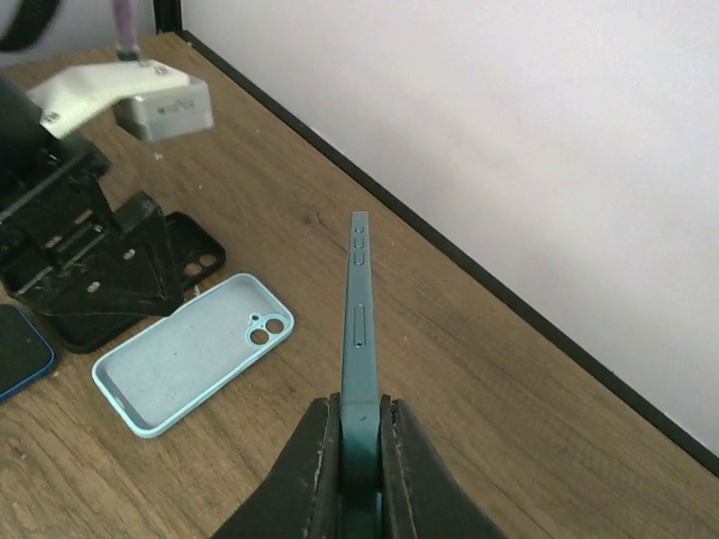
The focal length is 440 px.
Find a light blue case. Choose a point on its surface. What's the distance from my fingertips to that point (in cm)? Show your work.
Where the fingertips would meet: pixel (364, 427), depth ~ 9.5 cm
Light blue case: pixel (178, 362), depth ~ 35.0 cm
Forward = object depth - fingertip depth = 35.0 - 9.5 = 25.5 cm
Right of the fingertips ~ -14.5 cm
Down from the fingertips ~ 4.0 cm
Straight-line distance = sqrt(forward**2 + right**2 + down**2) = sqrt(25.5**2 + (-14.5)**2 + 4.0**2) = 29.6 cm
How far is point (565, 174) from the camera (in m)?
0.41
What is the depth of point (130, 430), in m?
0.32
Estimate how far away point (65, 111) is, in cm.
20.1
